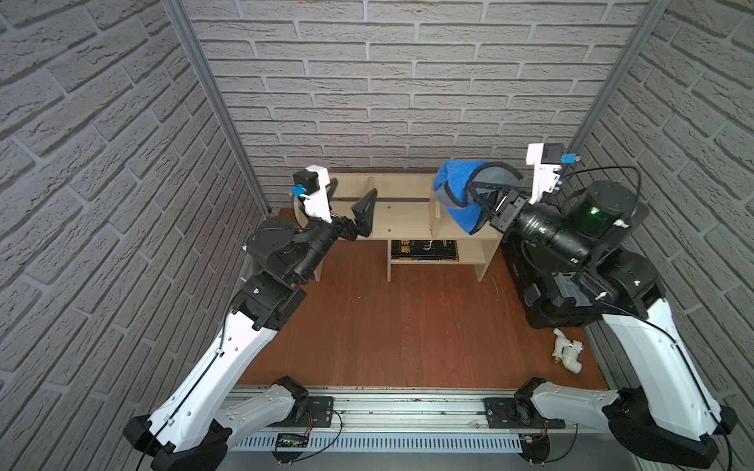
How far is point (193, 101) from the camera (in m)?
0.799
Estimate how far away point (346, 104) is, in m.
0.916
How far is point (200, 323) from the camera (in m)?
0.843
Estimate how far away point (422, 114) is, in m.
0.941
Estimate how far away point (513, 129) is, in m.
0.983
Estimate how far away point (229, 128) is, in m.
0.944
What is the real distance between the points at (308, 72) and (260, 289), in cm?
69.9
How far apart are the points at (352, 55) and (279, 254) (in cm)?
67.9
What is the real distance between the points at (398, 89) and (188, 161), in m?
0.639
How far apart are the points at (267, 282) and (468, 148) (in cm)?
85.9
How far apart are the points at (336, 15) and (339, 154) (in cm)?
41.9
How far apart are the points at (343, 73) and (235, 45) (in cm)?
29.9
